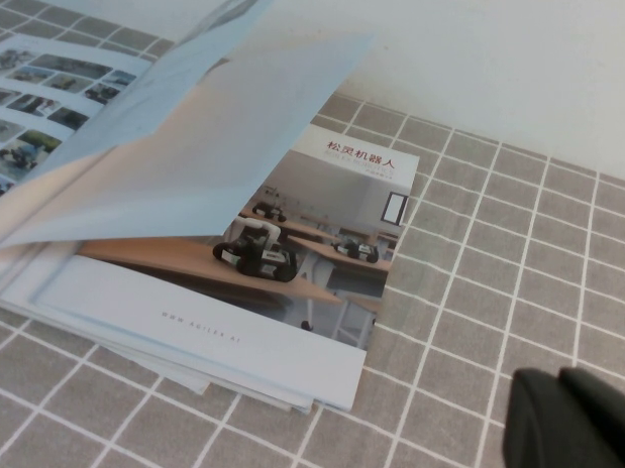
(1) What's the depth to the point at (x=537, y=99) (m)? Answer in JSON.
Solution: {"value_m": 0.584}
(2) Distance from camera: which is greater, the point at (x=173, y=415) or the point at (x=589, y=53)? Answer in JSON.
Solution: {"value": "point at (x=589, y=53)"}
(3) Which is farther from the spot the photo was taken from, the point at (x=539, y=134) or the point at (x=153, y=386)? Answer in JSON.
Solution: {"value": "point at (x=539, y=134)"}
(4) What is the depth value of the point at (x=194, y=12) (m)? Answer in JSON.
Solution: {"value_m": 0.681}
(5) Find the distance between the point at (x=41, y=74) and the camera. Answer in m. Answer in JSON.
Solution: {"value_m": 0.599}
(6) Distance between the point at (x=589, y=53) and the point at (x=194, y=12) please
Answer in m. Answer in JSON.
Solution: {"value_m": 0.404}
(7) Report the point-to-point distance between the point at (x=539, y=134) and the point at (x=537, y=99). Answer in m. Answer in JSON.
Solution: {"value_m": 0.038}
